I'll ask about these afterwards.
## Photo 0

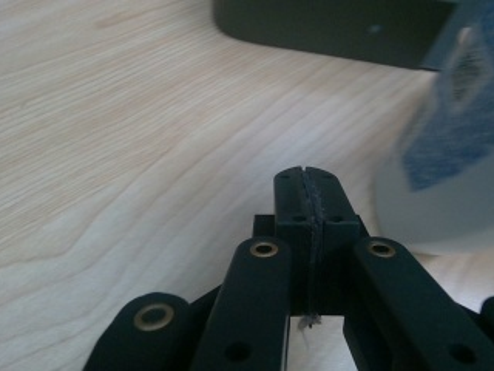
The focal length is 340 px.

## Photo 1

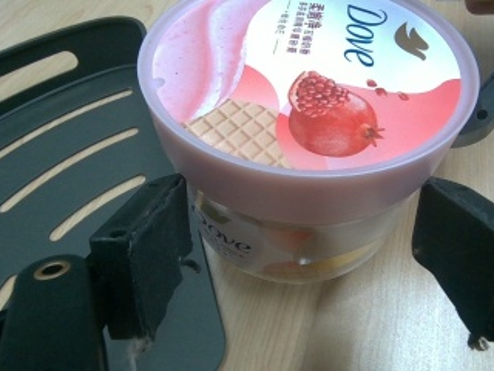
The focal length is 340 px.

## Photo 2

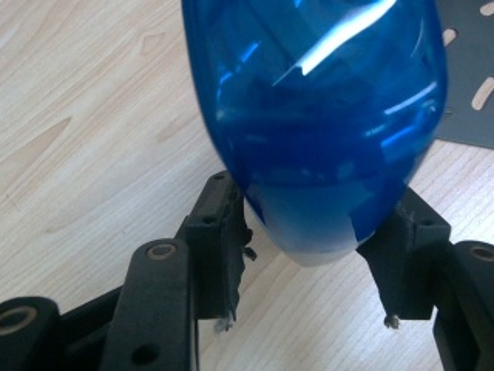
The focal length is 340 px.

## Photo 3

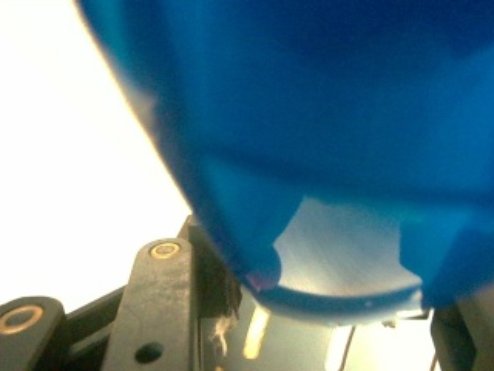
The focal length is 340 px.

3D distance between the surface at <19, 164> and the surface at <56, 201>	3 cm
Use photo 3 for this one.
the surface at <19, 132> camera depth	21 cm
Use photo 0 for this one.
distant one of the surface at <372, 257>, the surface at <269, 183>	the surface at <269, 183>
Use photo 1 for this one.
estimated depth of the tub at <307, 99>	8 cm
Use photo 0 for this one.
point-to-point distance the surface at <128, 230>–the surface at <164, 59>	9 cm
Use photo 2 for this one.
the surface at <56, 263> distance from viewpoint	21 cm
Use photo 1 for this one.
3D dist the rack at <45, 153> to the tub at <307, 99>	20 cm
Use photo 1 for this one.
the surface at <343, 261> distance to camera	10 cm
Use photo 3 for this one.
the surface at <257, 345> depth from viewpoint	16 cm
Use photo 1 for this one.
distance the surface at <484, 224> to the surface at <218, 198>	6 cm
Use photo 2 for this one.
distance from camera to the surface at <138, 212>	21 cm
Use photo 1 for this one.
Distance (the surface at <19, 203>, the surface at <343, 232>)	19 cm
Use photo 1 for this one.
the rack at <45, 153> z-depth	22 cm
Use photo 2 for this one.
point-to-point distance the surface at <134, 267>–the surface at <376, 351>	17 cm
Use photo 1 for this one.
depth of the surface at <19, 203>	20 cm
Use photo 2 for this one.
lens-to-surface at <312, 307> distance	19 cm
